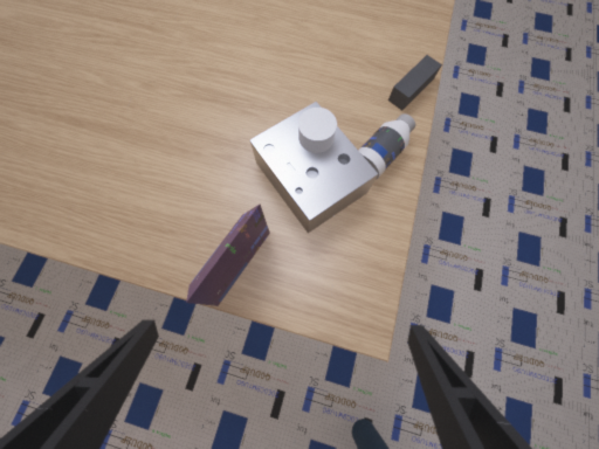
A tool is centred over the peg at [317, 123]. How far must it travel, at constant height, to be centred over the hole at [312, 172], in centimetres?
Around 5.4 centimeters

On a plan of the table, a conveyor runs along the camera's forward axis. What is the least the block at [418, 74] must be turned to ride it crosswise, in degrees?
Around 47°

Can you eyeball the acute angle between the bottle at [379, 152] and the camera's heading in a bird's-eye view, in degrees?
Around 41°

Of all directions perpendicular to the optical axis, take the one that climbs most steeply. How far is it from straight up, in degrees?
Around 73°

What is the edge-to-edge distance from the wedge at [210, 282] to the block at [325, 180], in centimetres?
Around 4.5 centimeters

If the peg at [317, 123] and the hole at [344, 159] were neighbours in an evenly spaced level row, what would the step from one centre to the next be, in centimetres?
Around 5.0 centimeters

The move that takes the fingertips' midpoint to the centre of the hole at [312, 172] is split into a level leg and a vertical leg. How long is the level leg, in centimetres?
Around 18.7 centimeters

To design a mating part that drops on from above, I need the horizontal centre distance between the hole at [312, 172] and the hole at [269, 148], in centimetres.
Around 6.8 centimeters

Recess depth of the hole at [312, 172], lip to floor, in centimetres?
Around 1.1 centimeters

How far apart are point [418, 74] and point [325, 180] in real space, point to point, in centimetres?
Around 25.9 centimeters

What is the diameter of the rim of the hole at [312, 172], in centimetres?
Around 1.8 centimeters

